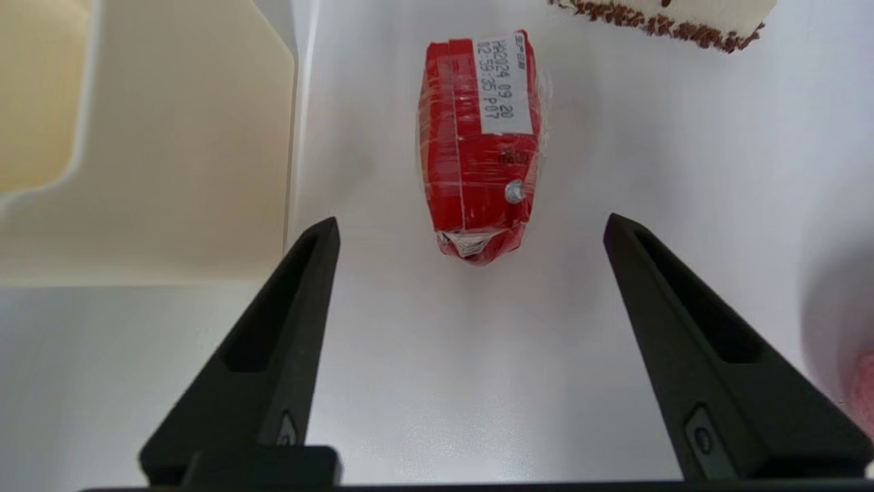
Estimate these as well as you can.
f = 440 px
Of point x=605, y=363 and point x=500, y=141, point x=605, y=363 is lower.
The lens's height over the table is 18.8 cm.
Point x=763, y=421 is 11.7 cm above the table.
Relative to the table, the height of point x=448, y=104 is 8.9 cm.
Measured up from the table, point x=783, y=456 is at 12.1 cm.
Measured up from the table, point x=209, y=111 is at 6.5 cm.
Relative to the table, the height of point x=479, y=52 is 8.9 cm.
